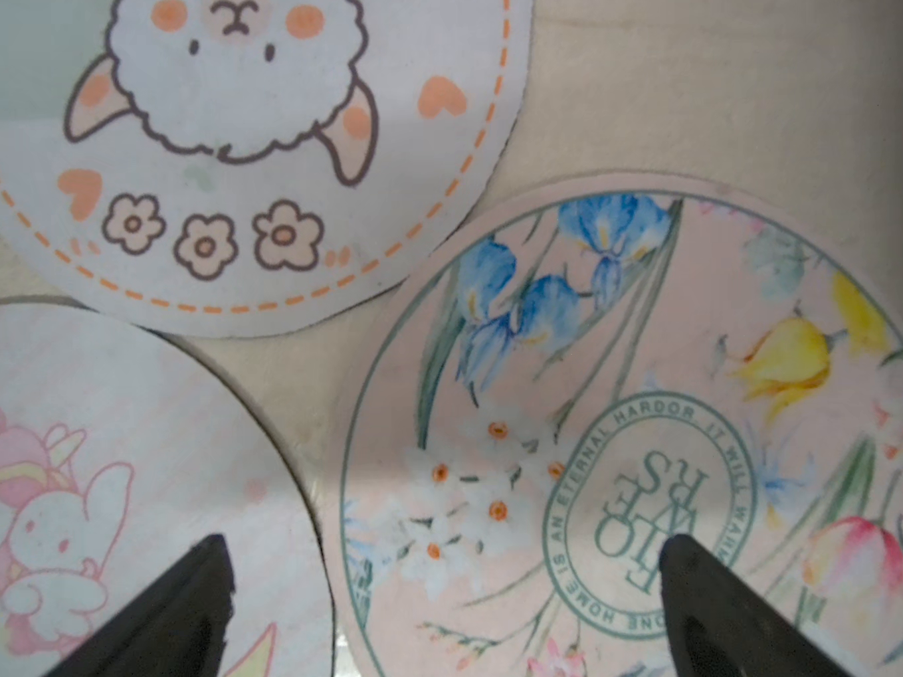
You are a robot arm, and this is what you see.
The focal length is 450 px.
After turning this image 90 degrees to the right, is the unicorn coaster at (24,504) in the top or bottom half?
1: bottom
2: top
2: top
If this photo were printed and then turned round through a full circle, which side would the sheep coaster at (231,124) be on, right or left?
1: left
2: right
1: left
